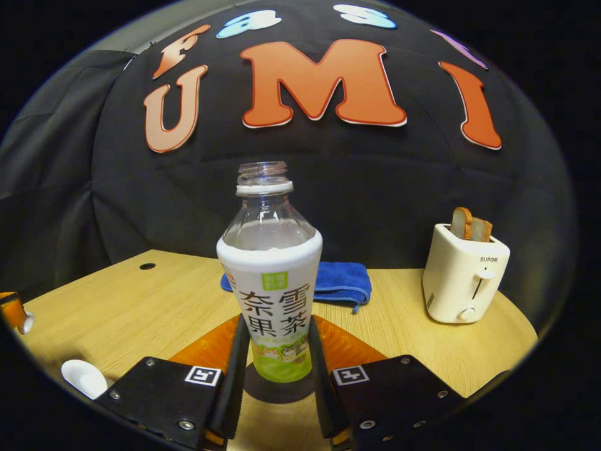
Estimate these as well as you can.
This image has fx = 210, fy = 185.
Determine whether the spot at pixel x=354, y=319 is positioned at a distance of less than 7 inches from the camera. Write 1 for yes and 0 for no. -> 0
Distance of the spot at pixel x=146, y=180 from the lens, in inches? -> 17.8 inches
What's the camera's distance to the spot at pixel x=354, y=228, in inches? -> 15.7 inches
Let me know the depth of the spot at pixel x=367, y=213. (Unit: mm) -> 380 millimetres
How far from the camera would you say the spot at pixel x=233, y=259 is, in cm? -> 8.1 centimetres
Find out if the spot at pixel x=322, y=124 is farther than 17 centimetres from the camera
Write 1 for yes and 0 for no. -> 1
